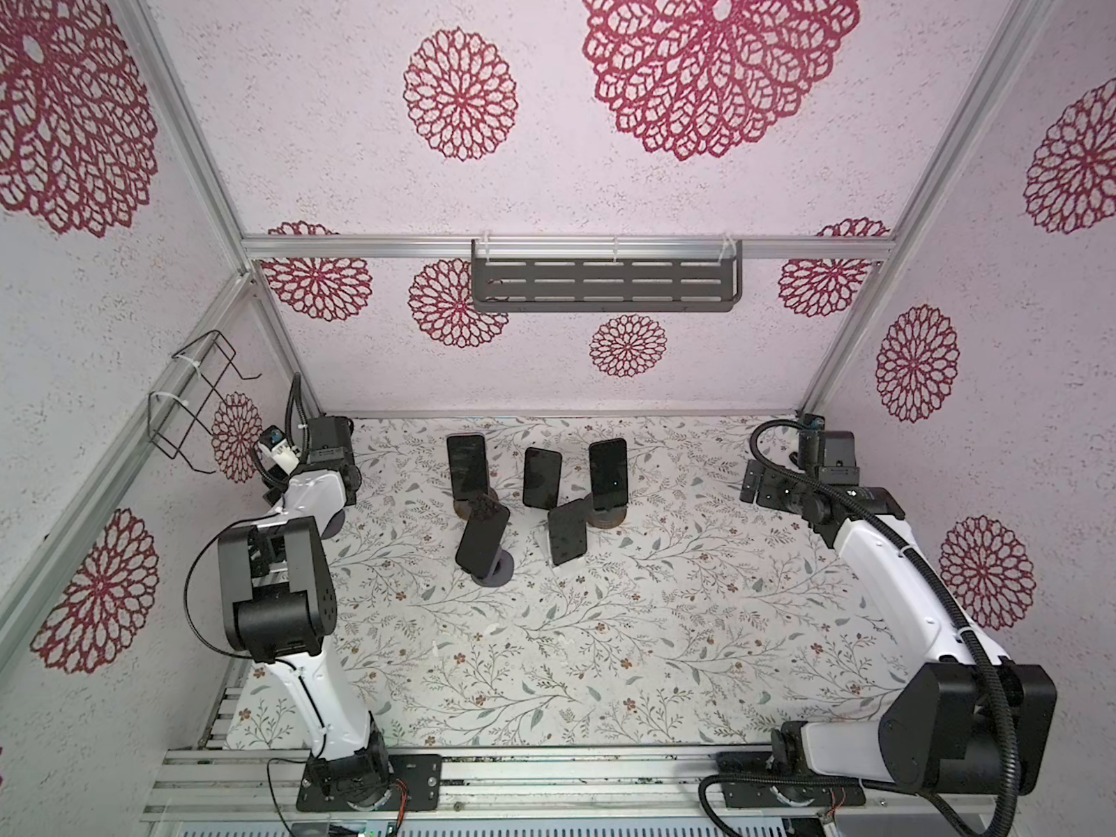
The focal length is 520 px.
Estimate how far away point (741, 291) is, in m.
0.924
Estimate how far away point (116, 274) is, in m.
0.689
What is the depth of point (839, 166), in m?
0.862
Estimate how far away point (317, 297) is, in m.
1.042
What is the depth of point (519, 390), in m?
1.241
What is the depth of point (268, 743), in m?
0.790
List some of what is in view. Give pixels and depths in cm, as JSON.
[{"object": "grey round stand front", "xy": [502, 568], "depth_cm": 98.4}]
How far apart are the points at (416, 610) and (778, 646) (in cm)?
63.2
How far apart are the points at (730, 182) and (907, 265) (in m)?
0.375
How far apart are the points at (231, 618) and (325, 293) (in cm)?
73.0
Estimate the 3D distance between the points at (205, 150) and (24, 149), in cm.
30.3
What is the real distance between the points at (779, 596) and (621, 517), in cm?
32.1
